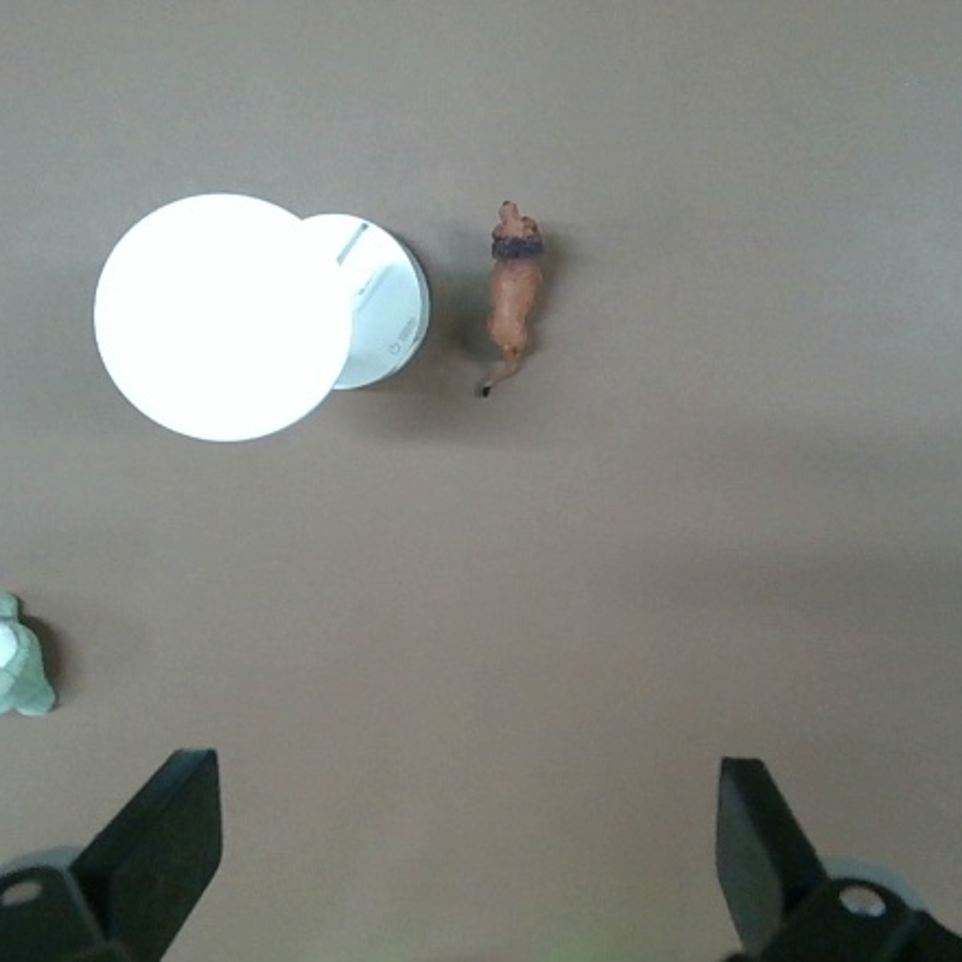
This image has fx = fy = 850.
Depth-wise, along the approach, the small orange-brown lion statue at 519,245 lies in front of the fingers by 0.381 m.
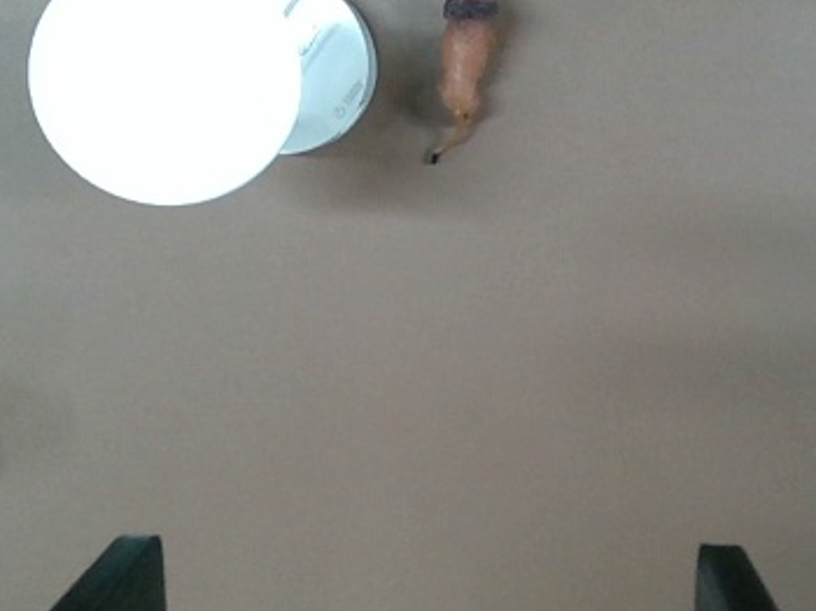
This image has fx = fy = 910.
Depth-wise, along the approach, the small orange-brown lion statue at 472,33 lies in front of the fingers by 0.402 m.
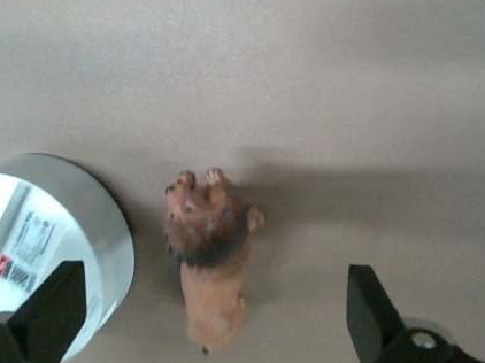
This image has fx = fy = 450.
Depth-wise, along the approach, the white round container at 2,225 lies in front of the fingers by 0.079 m.
